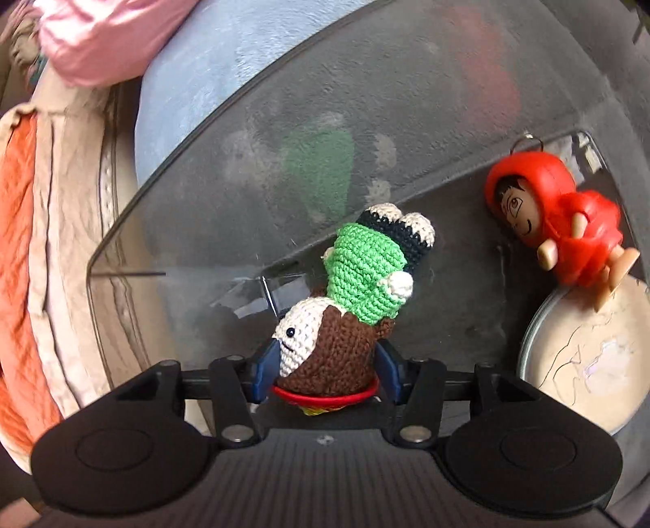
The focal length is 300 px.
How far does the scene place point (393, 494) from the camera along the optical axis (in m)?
0.042

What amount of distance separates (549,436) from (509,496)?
0.87 inches

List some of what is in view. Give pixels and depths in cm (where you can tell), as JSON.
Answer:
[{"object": "crochet doll", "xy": [349, 301], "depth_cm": 13.5}, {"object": "tray wall", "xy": [202, 170]}, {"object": "round tin", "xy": [585, 361]}]

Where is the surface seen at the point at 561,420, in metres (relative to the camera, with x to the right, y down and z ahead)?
(0.057, 0.035, 0.051)

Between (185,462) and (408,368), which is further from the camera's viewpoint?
(408,368)

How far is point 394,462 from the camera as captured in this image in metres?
0.050

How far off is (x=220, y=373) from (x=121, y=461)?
44 millimetres

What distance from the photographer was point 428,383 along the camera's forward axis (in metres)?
0.079

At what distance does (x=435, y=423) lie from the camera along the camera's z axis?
2.40 inches

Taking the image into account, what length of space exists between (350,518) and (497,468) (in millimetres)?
30

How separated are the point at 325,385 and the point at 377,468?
3.08 inches

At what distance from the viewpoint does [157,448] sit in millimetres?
48

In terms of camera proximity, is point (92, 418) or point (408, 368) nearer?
point (92, 418)

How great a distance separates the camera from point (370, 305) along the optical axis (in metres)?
0.133

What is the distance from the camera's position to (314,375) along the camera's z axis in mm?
125

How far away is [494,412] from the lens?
6.1 centimetres

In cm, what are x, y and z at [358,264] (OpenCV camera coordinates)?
(1.4, -0.6, 13.7)

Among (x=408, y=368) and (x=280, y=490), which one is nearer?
(x=280, y=490)
